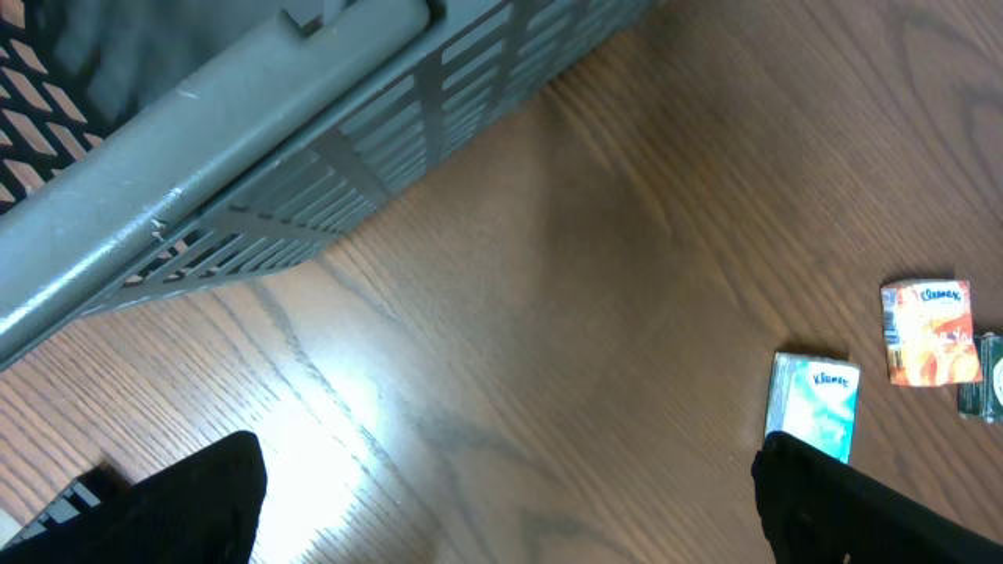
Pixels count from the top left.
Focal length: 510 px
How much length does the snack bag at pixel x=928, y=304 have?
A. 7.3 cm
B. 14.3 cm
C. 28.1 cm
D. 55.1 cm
A. 7.3 cm
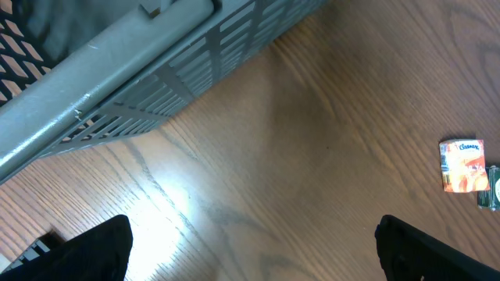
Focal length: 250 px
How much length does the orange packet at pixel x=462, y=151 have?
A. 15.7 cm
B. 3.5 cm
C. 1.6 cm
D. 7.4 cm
D. 7.4 cm
